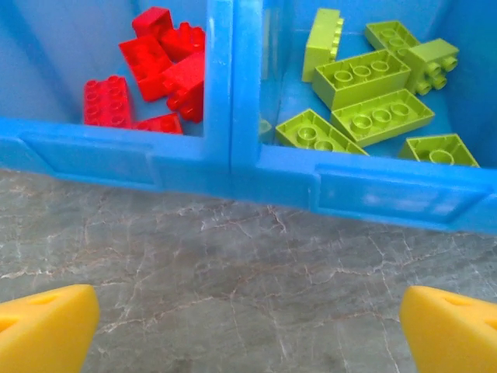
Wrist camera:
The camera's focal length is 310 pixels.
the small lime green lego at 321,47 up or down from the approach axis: Up
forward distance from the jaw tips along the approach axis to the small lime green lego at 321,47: 184 millimetres
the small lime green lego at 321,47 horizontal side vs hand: Right
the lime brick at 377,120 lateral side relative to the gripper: Right
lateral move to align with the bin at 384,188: Right: 61 millimetres
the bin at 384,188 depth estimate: 138 millimetres
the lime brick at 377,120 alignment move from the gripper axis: Right: 88 millimetres / up: 22 millimetres
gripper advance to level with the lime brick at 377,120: 142 millimetres
